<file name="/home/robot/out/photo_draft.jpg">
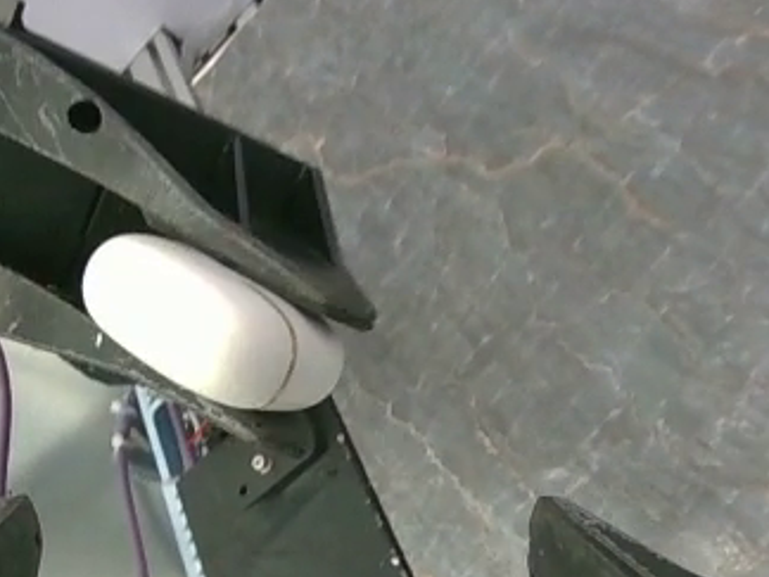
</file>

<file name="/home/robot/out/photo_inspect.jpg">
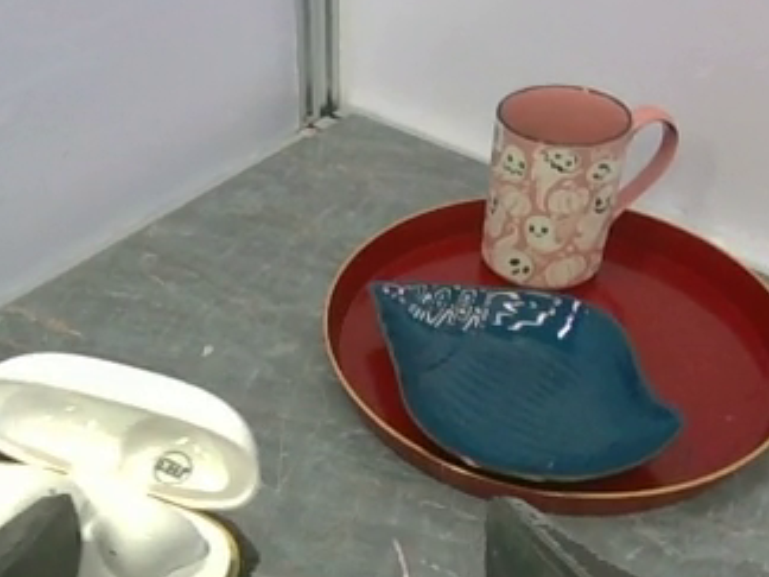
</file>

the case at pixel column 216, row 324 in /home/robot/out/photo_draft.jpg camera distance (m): 0.176
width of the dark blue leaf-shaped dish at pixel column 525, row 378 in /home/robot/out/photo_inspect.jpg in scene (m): 0.150
